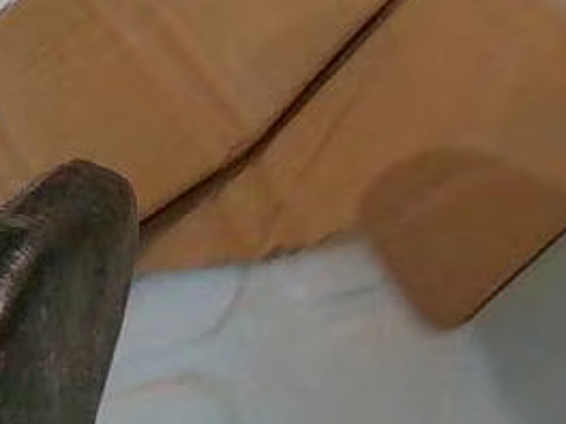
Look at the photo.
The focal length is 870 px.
d(the point at [337, 191], the point at [133, 112]) (inches) = 1.7
distance camera to the point at [133, 112] (inches) = 6.0
camera-to-point at [554, 178] distance (inches) = 4.4
